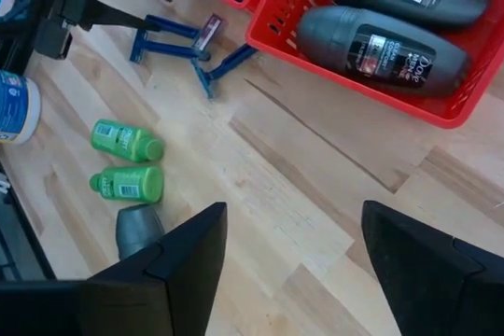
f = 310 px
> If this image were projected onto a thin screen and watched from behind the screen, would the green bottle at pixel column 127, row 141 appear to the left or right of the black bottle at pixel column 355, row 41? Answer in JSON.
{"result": "right"}
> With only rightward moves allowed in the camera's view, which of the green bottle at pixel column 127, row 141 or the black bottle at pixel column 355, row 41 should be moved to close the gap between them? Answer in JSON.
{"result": "the green bottle"}
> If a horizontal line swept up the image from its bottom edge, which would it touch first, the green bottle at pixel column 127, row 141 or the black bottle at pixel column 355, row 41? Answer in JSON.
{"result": "the green bottle"}
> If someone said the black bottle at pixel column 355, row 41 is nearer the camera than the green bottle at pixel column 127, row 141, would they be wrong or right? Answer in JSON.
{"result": "right"}
